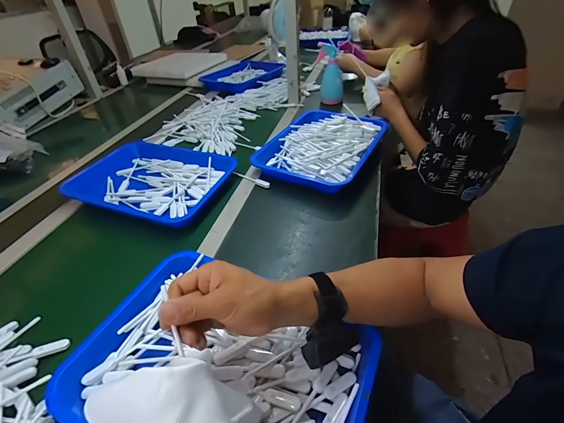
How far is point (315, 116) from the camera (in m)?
0.78
